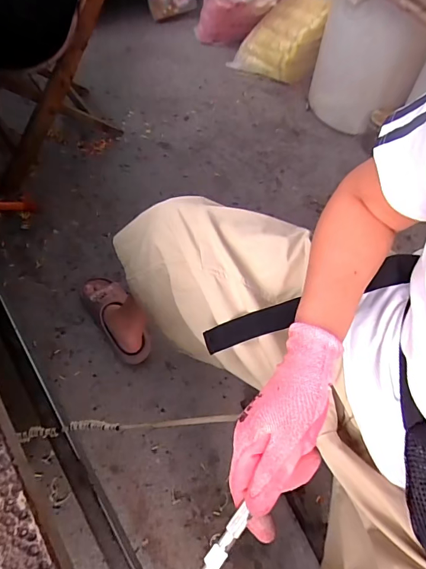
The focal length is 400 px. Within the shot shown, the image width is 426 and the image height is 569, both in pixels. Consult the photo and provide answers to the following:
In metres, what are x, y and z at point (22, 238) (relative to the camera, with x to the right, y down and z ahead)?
(-0.512, -0.123, 1.069)

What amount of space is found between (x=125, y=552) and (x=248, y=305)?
0.46 metres

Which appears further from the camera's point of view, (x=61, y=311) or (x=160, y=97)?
(x=160, y=97)

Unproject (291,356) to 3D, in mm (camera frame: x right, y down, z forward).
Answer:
(64, 59, 329)

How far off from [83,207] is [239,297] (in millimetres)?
759

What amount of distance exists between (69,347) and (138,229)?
1.387 ft

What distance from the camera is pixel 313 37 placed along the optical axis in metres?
1.27

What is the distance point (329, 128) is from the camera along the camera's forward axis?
132.6 cm

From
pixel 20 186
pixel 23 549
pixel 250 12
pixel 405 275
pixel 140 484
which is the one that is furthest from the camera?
pixel 250 12

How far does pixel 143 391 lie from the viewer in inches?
35.77

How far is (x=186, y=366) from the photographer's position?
0.96m

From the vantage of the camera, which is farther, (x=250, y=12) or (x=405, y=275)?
(x=250, y=12)

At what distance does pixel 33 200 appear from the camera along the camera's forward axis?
1115mm

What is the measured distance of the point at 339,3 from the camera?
100.9cm

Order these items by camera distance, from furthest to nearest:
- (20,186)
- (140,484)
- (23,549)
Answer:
1. (20,186)
2. (140,484)
3. (23,549)

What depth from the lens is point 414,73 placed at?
112.0 cm

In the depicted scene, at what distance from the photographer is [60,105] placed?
40.50 inches

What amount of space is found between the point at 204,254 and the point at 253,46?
1.07 metres

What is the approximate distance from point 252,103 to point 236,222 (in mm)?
933

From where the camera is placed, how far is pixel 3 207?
109.8 cm

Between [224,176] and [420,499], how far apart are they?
1020mm

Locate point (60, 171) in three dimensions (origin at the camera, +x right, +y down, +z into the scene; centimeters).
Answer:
(-45.0, -33.2, 116.9)
